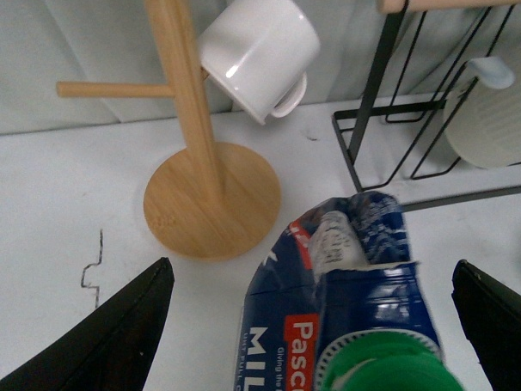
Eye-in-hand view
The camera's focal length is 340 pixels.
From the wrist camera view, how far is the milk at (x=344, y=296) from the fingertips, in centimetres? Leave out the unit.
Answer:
2.7
